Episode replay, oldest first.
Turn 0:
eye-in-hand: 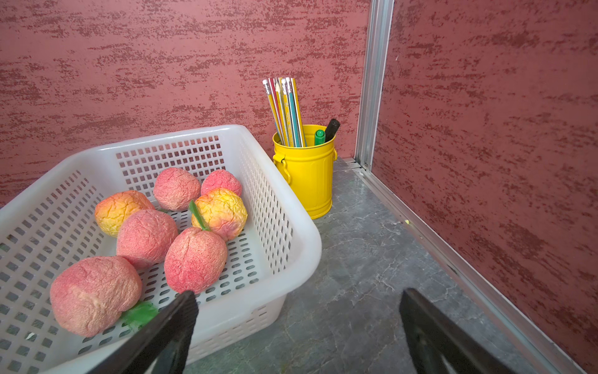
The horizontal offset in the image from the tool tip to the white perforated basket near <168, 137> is 217 mm left.
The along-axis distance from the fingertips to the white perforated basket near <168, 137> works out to 285 mm.
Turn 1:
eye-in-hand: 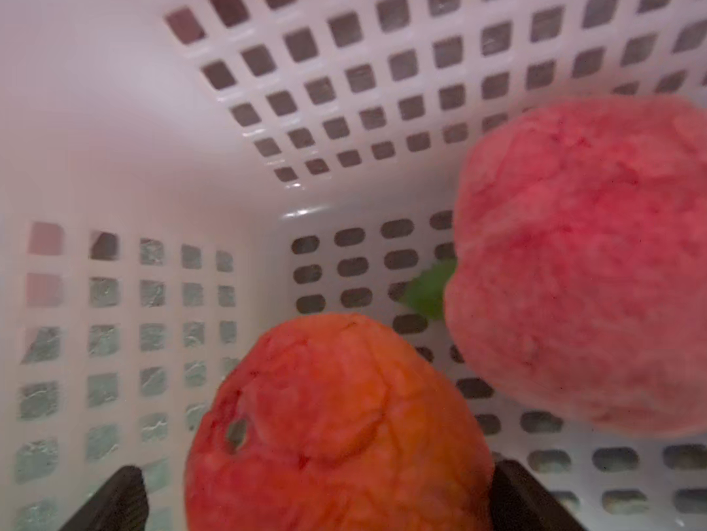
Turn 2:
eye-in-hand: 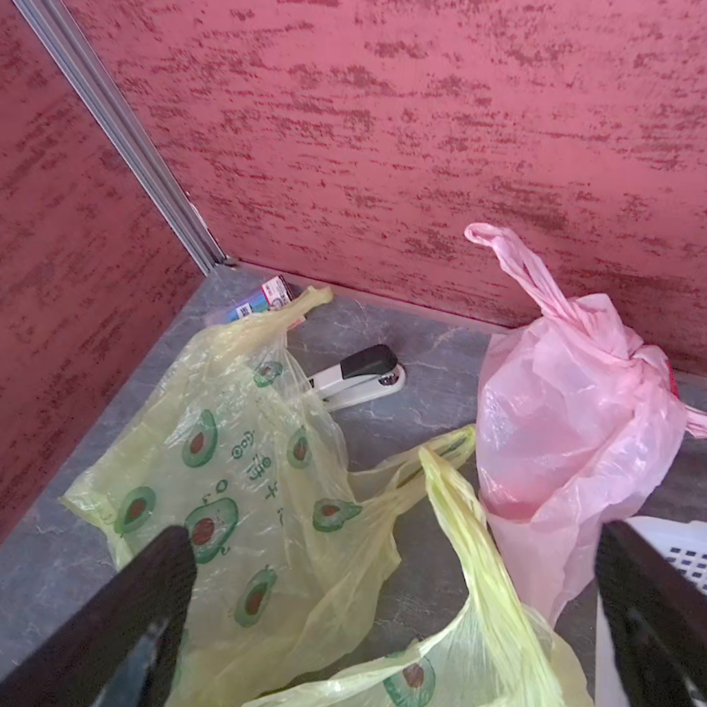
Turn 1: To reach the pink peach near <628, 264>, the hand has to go right.
